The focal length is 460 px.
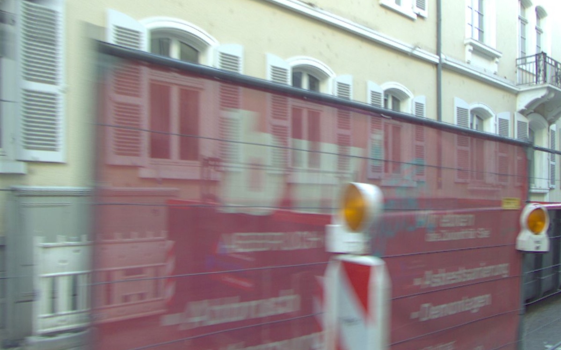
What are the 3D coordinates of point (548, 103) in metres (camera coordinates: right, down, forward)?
(9.41, -2.40, 17.01)

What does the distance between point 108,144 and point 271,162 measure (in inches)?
26.1

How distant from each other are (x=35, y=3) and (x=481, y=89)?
13824 mm

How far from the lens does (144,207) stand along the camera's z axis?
5.14ft

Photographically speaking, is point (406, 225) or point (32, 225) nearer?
point (32, 225)

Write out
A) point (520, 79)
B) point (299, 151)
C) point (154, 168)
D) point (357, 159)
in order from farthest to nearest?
point (520, 79) → point (357, 159) → point (299, 151) → point (154, 168)

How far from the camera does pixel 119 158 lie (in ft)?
5.39

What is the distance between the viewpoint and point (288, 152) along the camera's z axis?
214 centimetres

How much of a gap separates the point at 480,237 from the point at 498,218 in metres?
0.26

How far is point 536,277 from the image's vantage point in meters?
6.36

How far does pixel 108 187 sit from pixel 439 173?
6.91 ft

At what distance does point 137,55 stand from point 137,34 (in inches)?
5.2

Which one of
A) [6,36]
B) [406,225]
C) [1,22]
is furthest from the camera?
[406,225]

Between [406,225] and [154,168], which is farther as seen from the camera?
[406,225]

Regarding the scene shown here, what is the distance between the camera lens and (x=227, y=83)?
1.70m

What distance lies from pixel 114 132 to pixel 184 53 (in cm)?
36

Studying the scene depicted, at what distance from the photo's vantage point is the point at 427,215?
287cm

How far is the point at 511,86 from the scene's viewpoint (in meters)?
14.9

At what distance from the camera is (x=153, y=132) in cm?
155

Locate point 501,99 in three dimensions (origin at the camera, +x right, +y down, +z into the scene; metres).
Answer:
(6.63, -2.17, 14.45)

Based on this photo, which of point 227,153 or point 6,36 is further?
point 227,153

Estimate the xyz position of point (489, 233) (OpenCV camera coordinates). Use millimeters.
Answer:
(1482, 407, 3376)

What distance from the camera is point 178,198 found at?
1.69 meters
